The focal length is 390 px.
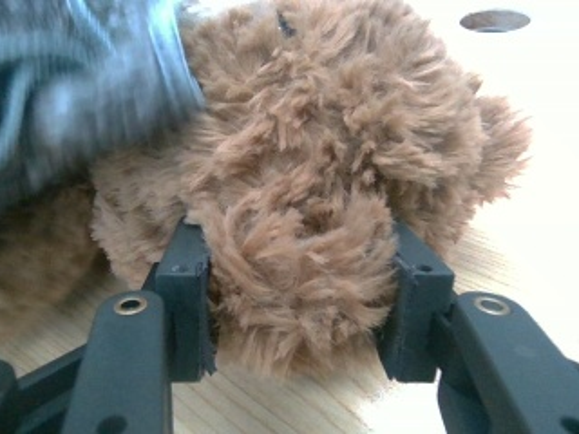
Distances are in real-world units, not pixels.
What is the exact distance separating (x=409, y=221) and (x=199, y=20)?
68 millimetres

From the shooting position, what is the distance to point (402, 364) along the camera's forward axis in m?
0.08

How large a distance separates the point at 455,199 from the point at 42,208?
0.439 feet

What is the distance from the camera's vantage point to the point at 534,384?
0.05 m

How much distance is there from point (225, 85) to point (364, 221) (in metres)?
0.04

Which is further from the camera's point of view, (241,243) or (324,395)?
(324,395)

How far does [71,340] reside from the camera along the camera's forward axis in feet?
0.53

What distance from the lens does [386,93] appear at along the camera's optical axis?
0.09 metres

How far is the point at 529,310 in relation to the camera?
153 mm

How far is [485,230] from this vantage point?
7.11 inches

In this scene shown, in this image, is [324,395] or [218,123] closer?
[218,123]

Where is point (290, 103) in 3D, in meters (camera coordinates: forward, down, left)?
(0.085, -0.024, 0.000)

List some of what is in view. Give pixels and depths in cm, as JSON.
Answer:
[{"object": "bear", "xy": [322, 136], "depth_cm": 8.5}]

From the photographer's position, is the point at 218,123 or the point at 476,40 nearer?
the point at 218,123

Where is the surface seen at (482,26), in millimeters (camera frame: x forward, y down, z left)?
(330, -154, -154)

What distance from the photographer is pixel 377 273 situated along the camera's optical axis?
0.264ft

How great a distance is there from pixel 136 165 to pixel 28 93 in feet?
0.14

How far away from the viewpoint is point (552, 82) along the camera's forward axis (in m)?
0.26
